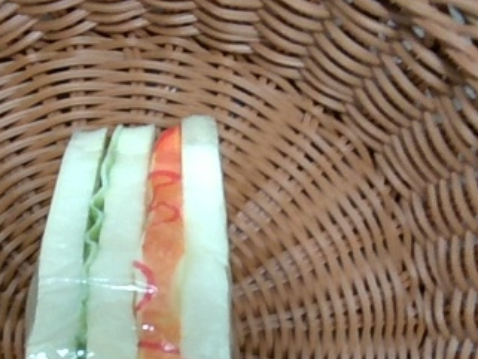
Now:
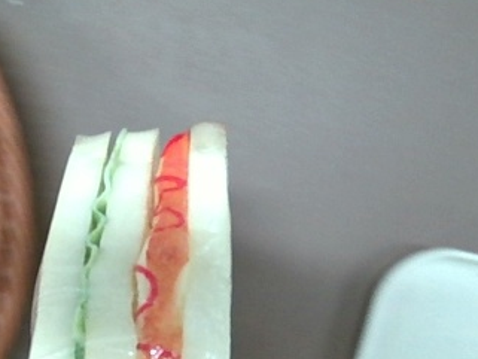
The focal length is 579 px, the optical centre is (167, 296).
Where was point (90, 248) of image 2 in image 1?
moved
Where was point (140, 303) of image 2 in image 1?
moved
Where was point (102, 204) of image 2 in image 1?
moved
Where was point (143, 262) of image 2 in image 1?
moved
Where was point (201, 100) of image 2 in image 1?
out of view
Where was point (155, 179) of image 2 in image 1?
moved
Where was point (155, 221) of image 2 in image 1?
moved
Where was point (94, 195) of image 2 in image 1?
moved
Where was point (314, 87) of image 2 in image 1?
out of view
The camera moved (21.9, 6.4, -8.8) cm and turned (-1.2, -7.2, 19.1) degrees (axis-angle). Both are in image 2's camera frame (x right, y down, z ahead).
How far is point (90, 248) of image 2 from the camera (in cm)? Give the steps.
Same point in image 1: it moved, so can't triangulate
Estimated depth ≈ 15.3 cm
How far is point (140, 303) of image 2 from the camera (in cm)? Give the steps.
Same point in image 1: it moved, so can't triangulate
Estimated depth ≈ 14.5 cm
